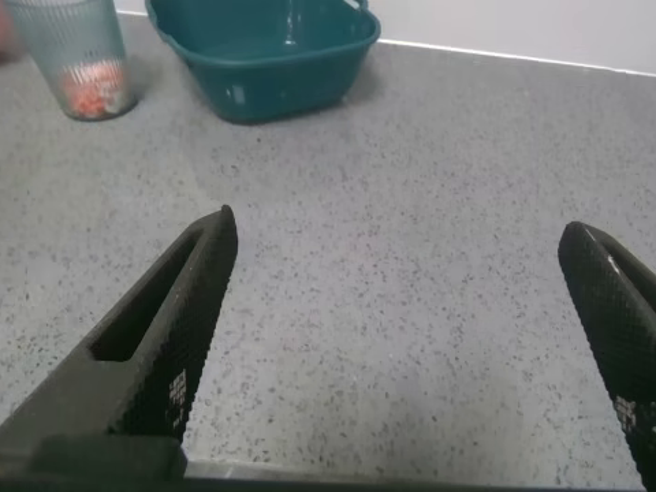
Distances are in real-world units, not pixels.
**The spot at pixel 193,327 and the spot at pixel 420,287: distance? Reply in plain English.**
The real-world distance between the spot at pixel 193,327 and the spot at pixel 420,287 is approximately 9.7 inches.

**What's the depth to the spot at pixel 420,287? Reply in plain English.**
Looking through the camera, the spot at pixel 420,287 is about 12.7 inches away.

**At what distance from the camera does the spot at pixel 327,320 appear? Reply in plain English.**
Relative to the camera, the spot at pixel 327,320 sits at a depth of 11.9 inches.

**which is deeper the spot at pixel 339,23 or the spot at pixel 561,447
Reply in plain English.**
Comparing the spot at pixel 561,447 and the spot at pixel 339,23, the more distant object is the spot at pixel 339,23.

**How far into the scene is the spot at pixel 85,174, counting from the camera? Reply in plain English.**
In camera coordinates, the spot at pixel 85,174 has a depth of 15.9 inches.

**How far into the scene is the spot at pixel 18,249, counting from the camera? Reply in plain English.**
The estimated depth of the spot at pixel 18,249 from the camera is 13.5 inches.

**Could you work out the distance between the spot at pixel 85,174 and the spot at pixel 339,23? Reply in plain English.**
The distance from the spot at pixel 85,174 to the spot at pixel 339,23 is 12.4 inches.

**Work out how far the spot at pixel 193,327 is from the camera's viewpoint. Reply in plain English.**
Seen from the camera, the spot at pixel 193,327 lies at a depth of 3.8 inches.

